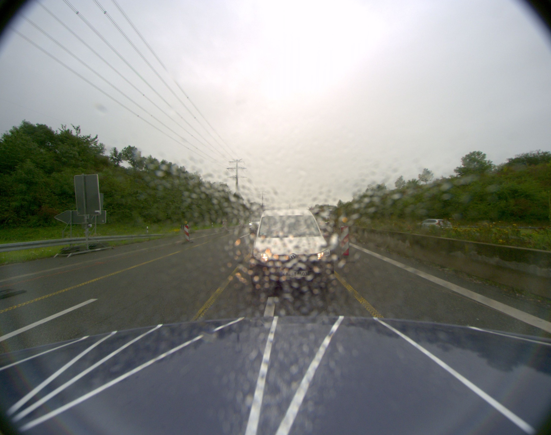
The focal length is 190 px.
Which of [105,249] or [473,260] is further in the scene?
[105,249]

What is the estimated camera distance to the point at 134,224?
89.5 ft

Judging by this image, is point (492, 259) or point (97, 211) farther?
point (97, 211)

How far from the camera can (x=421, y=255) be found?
20.9 feet

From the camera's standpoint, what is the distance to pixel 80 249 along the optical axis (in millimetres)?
9324

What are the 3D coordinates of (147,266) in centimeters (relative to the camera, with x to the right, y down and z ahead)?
(-475, 174, 714)

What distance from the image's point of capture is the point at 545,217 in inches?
1351

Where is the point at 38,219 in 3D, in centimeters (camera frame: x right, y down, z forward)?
(-2552, -7, 2072)

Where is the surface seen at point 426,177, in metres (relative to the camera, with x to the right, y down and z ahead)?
(52.81, -14.80, 68.25)

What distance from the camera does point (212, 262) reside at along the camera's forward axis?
7.49 meters

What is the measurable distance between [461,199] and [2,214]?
72437mm

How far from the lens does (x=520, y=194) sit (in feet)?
120

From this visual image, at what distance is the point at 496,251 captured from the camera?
426cm

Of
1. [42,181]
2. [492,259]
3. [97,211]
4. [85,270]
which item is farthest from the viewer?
[42,181]

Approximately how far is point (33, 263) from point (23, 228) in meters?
20.1

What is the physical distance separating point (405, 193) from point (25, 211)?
260ft

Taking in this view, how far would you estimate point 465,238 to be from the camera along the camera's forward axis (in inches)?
210

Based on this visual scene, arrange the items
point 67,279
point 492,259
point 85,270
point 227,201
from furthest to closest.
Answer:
point 227,201
point 85,270
point 67,279
point 492,259

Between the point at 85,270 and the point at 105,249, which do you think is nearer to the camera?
the point at 85,270

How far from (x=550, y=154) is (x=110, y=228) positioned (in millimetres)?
101357

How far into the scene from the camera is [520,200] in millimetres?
36012

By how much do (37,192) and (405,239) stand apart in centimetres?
3408

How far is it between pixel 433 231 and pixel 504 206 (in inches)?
1919
